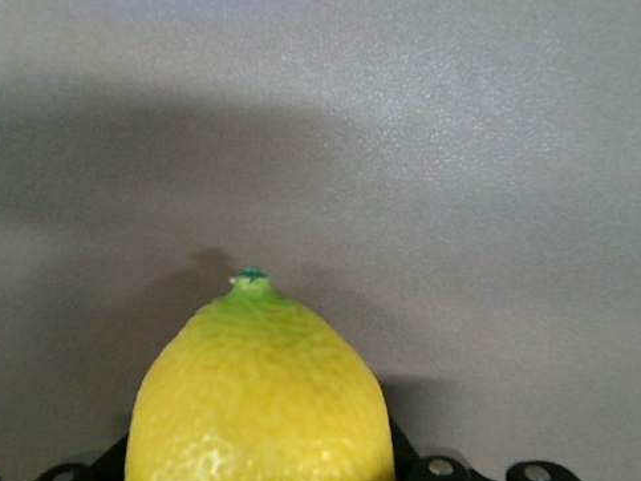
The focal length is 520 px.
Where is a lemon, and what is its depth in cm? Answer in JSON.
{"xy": [259, 435], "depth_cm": 9.5}
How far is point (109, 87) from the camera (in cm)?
12.7
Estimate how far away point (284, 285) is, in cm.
14.1
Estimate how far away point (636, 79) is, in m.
0.136
